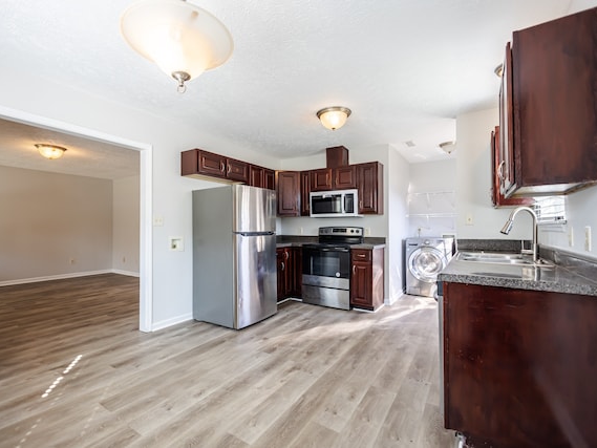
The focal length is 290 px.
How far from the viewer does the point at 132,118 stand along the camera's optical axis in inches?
119

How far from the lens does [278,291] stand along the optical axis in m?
4.35

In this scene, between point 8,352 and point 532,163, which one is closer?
point 532,163

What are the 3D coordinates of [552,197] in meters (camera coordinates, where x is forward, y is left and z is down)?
(2.20, -1.82, -0.19)

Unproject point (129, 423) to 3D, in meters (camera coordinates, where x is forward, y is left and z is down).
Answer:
(1.67, 1.00, 1.17)

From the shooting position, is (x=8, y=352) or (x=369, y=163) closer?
(x=8, y=352)

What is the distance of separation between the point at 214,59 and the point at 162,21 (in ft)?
1.00

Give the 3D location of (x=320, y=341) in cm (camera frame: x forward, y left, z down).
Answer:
(299, -22, 120)

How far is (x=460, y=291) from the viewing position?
1497 mm

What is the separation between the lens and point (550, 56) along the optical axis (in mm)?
1338

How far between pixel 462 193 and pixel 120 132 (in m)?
3.67

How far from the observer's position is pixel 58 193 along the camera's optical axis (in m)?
6.49

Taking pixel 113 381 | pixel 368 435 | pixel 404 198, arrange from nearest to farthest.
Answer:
pixel 368 435 → pixel 113 381 → pixel 404 198

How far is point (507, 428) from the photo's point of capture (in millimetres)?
1411

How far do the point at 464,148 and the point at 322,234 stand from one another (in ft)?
7.73

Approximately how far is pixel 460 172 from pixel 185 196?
317 cm

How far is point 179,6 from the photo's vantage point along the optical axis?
4.00ft

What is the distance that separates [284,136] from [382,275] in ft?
7.99

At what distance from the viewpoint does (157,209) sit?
3.24 metres

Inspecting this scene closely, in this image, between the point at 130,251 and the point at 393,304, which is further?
the point at 130,251

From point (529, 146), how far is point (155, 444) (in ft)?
7.70

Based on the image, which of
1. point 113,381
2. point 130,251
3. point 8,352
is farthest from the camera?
point 130,251

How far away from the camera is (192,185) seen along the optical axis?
3648 millimetres
